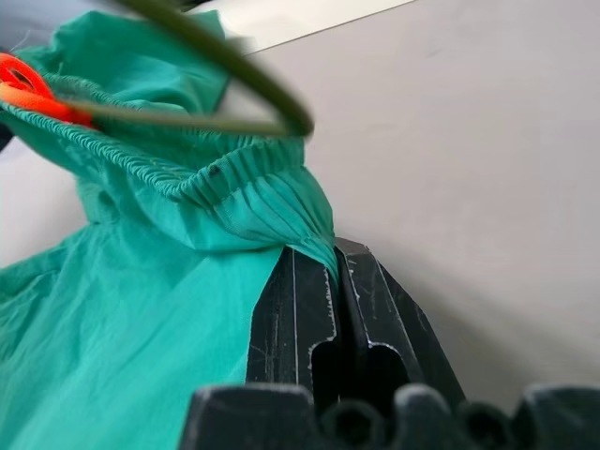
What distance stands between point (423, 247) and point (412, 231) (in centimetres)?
1.0

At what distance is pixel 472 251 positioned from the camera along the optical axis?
0.151 metres

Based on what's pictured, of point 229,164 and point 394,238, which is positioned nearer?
point 229,164

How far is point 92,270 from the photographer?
0.241 m

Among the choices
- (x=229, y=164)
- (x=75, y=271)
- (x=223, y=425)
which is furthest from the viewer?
(x=75, y=271)

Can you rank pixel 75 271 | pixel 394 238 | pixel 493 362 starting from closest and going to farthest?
pixel 493 362
pixel 394 238
pixel 75 271

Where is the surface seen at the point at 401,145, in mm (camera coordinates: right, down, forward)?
(58, -43, 202)

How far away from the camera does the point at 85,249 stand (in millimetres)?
258

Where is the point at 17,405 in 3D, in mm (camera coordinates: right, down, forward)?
(-157, 102, 207)

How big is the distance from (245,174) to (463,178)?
0.422 ft

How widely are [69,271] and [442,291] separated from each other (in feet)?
0.779

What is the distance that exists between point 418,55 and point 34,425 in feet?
1.018

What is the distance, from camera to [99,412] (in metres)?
0.165

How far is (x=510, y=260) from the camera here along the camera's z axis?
142 millimetres

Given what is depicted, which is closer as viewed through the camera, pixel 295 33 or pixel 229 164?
pixel 229 164

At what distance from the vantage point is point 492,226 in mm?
153

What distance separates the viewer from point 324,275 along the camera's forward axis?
69mm

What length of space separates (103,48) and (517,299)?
33.8 cm

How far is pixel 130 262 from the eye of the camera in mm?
225

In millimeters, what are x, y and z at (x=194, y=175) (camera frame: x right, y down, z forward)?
(-24, -11, 86)

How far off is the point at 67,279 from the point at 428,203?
23.4 centimetres

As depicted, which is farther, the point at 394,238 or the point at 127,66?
the point at 127,66

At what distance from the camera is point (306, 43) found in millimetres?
328
